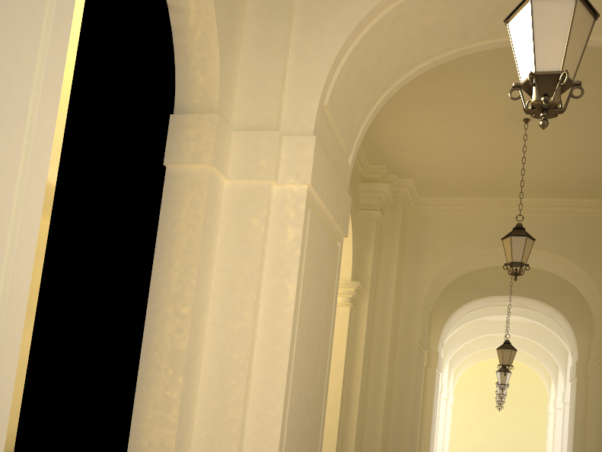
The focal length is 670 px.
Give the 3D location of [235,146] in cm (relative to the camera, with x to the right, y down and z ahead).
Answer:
(-55, -65, 588)

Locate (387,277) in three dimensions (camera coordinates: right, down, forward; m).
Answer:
(1.70, 1.00, 13.04)

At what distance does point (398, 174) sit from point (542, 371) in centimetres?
2305

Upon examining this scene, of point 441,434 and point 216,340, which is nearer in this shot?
point 216,340

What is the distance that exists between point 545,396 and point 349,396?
2903 cm

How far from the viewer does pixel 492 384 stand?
3777 cm

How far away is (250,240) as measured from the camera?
221 inches

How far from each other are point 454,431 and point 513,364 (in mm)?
5232

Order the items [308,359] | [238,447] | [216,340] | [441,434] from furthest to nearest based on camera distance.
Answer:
[441,434] → [308,359] → [216,340] → [238,447]

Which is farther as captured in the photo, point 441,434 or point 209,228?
point 441,434

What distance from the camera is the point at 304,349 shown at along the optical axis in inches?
226

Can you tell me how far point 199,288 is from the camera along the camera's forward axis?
5.35 metres

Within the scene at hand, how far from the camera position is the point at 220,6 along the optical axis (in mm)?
5778

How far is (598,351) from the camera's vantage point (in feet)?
42.5

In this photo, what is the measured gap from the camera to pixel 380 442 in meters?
12.1

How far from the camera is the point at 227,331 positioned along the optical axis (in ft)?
17.8

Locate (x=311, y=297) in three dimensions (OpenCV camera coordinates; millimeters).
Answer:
(94, 633, 5906)

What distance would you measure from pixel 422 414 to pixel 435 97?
32.3 feet

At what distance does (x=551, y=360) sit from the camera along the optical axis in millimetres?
28728

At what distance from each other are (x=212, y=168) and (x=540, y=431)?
35868mm

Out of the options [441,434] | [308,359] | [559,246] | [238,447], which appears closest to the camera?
[238,447]

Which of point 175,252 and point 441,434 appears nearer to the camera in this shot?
point 175,252

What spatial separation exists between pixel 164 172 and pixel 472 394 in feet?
117
